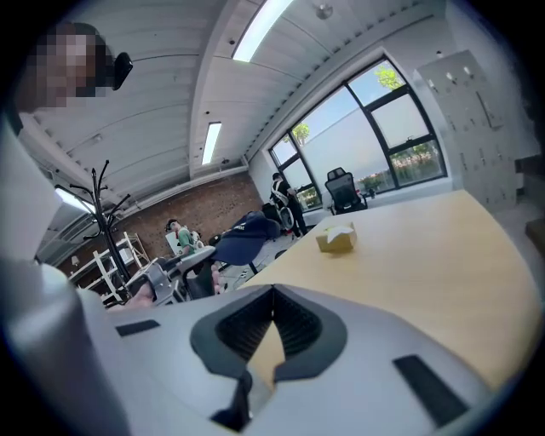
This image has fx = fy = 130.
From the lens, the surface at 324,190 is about 9.6 feet away.
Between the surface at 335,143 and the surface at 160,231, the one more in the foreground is the surface at 335,143.
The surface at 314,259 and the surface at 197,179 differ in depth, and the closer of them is the surface at 314,259.
